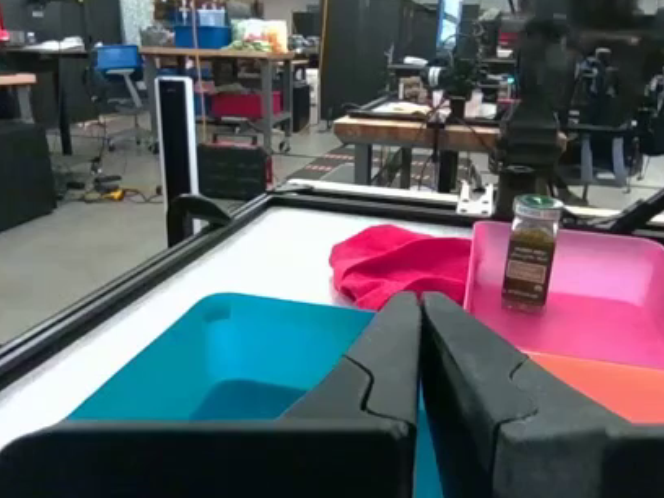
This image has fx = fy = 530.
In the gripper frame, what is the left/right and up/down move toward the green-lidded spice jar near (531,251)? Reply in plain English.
Move the gripper 13.5 centimeters to the right and 13.6 centimeters down.
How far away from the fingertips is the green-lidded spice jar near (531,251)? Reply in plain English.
Around 40.8 centimeters, I'd say.
